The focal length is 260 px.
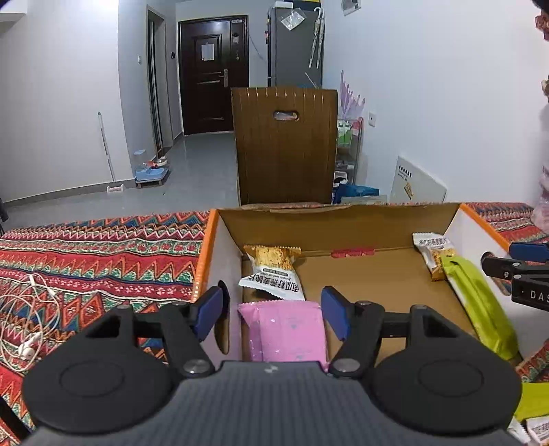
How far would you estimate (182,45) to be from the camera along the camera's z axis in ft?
10.710

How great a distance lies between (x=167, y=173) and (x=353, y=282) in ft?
8.860

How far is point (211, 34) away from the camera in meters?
3.231

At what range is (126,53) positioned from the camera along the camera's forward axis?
176.5 cm

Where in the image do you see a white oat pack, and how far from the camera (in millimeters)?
(270, 270), 241 millimeters

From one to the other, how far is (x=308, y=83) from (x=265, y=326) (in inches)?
108.50

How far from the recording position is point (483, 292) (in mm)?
201

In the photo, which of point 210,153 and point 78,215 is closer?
point 78,215

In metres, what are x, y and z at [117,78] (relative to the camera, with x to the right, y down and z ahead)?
(-1.413, -1.362, 1.721)

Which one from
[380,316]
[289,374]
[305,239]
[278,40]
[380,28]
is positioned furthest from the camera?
[278,40]

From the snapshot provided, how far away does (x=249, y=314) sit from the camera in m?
0.211

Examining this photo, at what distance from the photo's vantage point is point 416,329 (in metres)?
0.073

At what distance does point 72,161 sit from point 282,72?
2415 mm

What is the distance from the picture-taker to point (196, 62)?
3.471m

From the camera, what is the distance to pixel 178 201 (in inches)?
80.38

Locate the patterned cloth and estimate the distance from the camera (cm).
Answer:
(85, 247), 31.3 cm

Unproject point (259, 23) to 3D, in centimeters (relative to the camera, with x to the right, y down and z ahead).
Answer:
(-21.1, -334.7, 320.9)

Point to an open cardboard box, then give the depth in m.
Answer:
(343, 219), 0.282 m

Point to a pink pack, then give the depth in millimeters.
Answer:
(284, 329), 197 millimeters

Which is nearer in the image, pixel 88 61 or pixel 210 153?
pixel 88 61

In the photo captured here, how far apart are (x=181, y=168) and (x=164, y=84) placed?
157.6 cm
